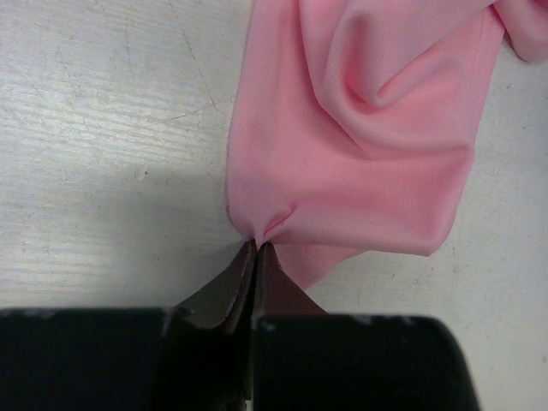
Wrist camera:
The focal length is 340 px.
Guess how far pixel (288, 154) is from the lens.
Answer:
approximately 15 centimeters
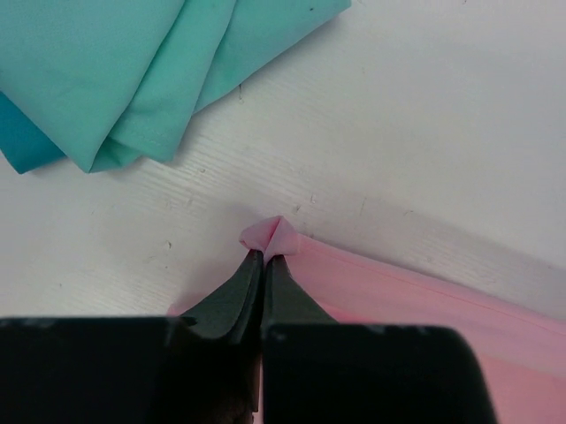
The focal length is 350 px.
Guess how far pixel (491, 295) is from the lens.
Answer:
approximately 27 centimeters
